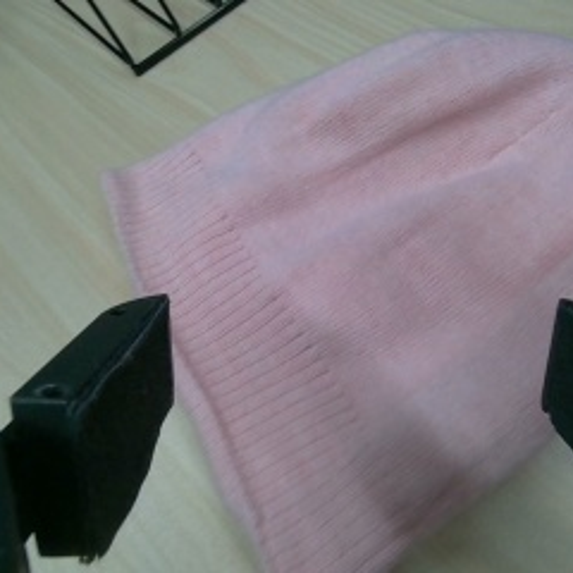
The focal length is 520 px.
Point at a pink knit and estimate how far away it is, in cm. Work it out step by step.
Location: (366, 230)
Edges: (351, 60), (526, 457)
Span in pixels = √((526 − 351)² + (457 − 60)²) = 434 px
True span ≈ 15.8 cm
Depth = focal length × true span / span in pixels = 520 × 15.8 / 434 = 18.9 cm
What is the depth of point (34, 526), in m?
0.07
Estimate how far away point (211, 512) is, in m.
0.18
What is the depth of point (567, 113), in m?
0.19
